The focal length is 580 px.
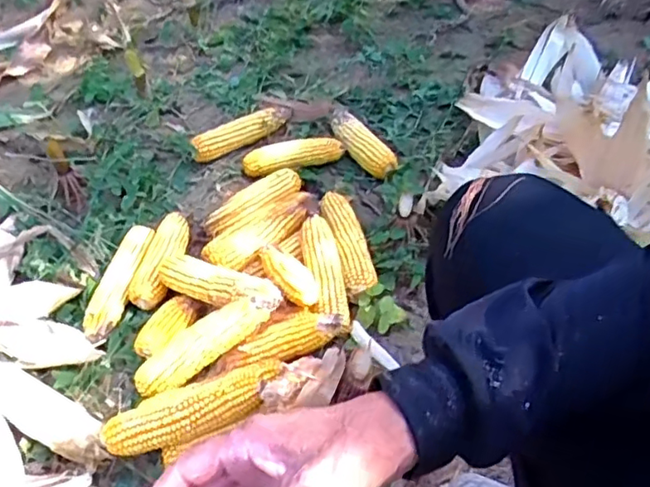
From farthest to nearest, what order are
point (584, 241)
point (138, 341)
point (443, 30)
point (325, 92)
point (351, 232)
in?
point (443, 30) > point (325, 92) > point (351, 232) > point (138, 341) > point (584, 241)

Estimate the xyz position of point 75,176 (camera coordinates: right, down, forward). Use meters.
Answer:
(-0.441, -0.118, 1.040)

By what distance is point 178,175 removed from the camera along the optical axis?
108.5 cm

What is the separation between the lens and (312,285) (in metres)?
0.81

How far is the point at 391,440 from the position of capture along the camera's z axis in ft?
0.96

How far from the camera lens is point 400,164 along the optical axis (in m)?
1.03

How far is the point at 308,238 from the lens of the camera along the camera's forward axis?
0.86m

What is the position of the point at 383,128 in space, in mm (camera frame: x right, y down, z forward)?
(114, -224, 1138)

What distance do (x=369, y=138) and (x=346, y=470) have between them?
2.771ft

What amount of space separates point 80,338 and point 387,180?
54.1 cm

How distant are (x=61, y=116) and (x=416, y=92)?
790mm

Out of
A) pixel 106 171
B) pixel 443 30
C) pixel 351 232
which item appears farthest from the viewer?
pixel 443 30

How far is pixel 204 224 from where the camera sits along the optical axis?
942 mm

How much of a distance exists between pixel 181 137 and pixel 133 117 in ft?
0.47

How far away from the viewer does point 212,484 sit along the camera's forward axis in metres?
0.32

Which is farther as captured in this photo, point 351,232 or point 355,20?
point 355,20

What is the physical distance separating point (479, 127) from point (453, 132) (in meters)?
0.08

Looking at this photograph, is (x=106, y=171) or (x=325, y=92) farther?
(x=325, y=92)

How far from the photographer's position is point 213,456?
0.30 metres

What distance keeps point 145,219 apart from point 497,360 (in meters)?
0.82

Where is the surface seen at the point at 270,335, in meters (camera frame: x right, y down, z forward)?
(-0.071, 0.121, 0.767)

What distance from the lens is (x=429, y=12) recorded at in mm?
1401

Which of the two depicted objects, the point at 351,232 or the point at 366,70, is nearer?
the point at 351,232
